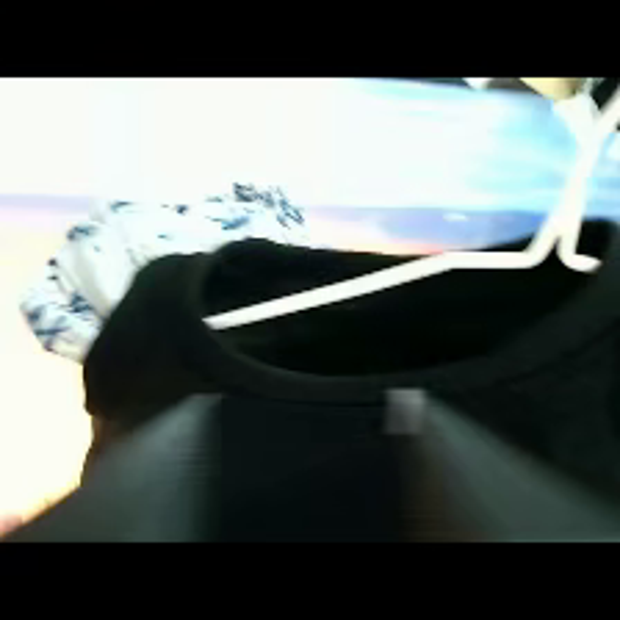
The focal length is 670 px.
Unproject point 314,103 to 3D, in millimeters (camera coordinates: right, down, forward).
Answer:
(33, -289, 886)

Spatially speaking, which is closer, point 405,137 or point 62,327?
point 62,327

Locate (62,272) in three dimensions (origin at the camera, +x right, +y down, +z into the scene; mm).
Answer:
(-227, -48, 666)

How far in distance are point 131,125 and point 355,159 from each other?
0.282 m

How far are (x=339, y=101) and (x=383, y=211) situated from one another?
18.4 centimetres

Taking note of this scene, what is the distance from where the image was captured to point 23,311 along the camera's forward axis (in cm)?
64.1

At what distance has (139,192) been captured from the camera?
2.434 ft

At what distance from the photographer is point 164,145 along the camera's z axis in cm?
78.3

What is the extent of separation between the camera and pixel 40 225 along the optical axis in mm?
690

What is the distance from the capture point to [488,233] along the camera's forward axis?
2.801ft

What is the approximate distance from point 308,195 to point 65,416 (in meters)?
0.389

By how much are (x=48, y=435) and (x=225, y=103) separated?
47.5cm

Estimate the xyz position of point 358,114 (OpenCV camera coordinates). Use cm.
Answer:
(9.4, -27.8, 89.8)

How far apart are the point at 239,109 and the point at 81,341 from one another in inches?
15.24

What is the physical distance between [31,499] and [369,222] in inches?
19.20

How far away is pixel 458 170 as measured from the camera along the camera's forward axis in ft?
2.958

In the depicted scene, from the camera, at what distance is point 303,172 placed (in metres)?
0.821

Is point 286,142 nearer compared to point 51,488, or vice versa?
point 51,488

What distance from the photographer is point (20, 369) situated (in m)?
0.613

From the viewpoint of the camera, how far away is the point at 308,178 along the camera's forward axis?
81.9 centimetres
